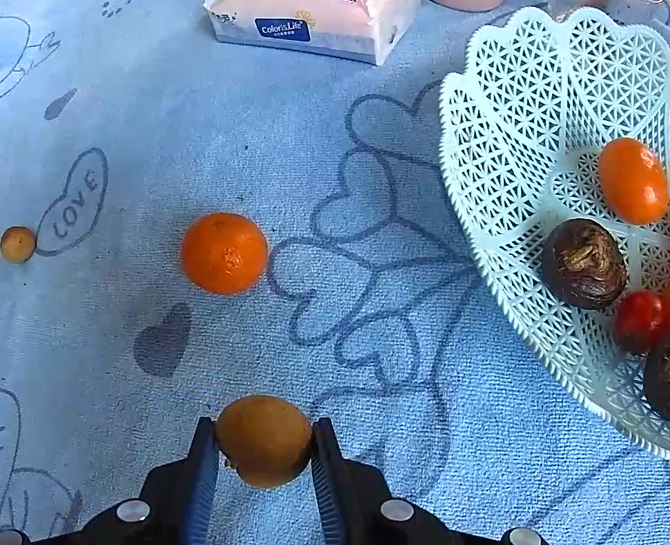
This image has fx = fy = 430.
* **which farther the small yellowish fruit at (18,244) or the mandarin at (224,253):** The small yellowish fruit
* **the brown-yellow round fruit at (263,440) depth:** 9.9 cm
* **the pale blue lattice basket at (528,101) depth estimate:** 19.2 cm
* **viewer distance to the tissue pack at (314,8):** 21.7 cm
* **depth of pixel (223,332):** 19.0 cm
